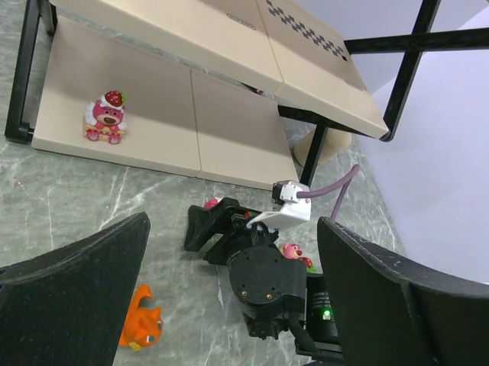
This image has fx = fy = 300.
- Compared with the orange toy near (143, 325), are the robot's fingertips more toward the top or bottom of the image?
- top
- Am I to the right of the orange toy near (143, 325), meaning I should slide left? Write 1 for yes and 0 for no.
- 1
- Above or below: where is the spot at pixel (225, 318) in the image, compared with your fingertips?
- below
